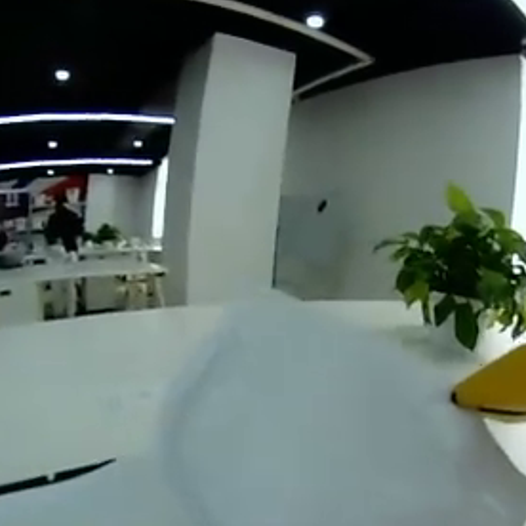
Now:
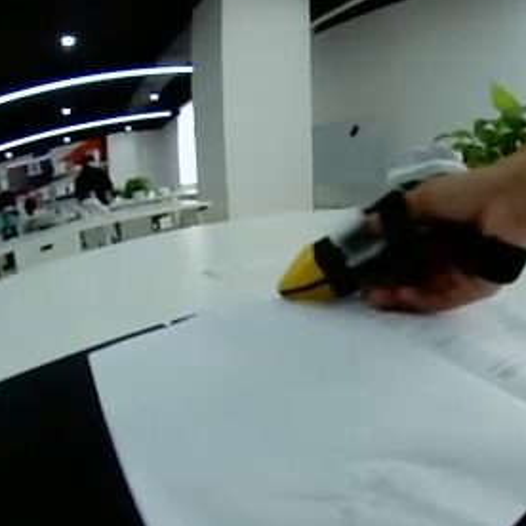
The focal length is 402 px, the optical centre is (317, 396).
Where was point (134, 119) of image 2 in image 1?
[116, 162]
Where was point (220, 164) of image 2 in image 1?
[184, 231]
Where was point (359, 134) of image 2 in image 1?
[326, 210]
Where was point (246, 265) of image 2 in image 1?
[150, 395]
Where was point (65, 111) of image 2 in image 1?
[51, 144]
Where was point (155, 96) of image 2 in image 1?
[138, 143]
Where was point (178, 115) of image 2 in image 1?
[159, 165]
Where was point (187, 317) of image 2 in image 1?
[71, 470]
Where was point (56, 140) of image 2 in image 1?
[40, 170]
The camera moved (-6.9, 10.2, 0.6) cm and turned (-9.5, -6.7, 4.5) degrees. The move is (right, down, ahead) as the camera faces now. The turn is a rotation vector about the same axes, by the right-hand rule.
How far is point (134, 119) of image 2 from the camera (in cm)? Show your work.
Match in image 1: (116, 162)
Lens distortion: too large to triangulate
Estimated depth ~ 501.4 cm
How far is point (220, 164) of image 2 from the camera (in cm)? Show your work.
Match in image 1: (184, 231)
Lens distortion: too large to triangulate
Estimated depth ~ 244.6 cm
